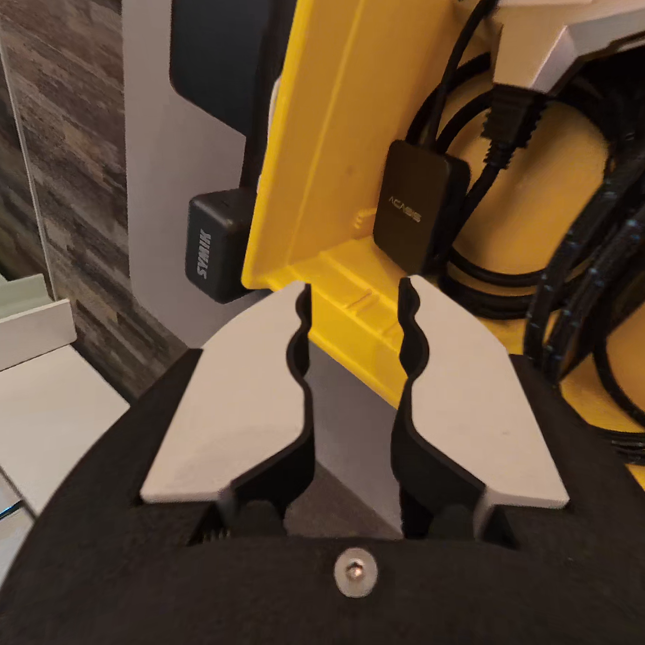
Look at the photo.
In the comparison between point (x=290, y=211) and point (x=329, y=378), the closer to the camera is point (x=290, y=211).
The depth of point (x=559, y=49) exceeds that of point (x=228, y=516) by 5.7 centimetres.
Along the camera's viewing axis, point (x=250, y=164) is 30.0 centimetres out.
The distance between the lens and point (x=329, y=419) is 36.9 centimetres.
Point (x=317, y=28) sits 12.7 centimetres from the camera.
Going straight from point (x=329, y=419) to point (x=329, y=378) covers 4.9 centimetres.
